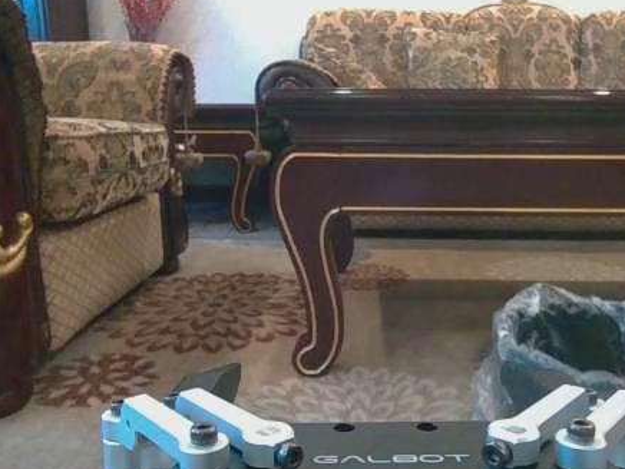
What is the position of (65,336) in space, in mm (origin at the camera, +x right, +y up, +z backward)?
(-470, -195, -1099)

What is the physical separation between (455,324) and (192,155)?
102.3cm

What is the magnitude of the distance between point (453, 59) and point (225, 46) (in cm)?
119.4

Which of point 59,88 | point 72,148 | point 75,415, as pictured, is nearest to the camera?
point 75,415

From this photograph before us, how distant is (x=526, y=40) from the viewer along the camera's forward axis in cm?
255.0

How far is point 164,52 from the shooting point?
5.283 feet

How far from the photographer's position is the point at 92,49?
1.603 meters

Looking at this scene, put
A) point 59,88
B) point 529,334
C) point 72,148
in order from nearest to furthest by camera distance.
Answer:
point 529,334, point 72,148, point 59,88

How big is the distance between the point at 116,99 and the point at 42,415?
90.2 cm

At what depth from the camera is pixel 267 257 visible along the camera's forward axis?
1909 mm

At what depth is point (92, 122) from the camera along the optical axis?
3.896 ft

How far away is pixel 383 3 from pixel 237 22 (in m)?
0.749

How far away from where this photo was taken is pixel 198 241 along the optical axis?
2.130 m

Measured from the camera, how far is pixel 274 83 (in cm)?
206.7

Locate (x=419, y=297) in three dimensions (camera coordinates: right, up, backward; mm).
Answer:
(285, -167, -1484)

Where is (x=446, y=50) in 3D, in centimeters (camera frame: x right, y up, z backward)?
(58.6, 79.9, -244.2)

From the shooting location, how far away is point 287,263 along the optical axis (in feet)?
5.994

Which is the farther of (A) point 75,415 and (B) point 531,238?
(B) point 531,238

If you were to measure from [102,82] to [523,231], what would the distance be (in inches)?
60.61

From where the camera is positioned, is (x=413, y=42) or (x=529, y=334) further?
(x=413, y=42)

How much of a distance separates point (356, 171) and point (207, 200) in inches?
75.06

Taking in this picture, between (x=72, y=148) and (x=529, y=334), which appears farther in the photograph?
(x=72, y=148)

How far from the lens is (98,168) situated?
3.597 feet
